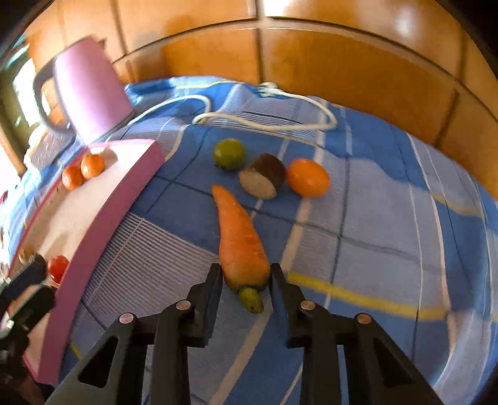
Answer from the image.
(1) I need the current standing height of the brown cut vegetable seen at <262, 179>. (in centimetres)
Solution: ~3.0 cm
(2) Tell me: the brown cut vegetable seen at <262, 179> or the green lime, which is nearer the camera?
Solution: the brown cut vegetable
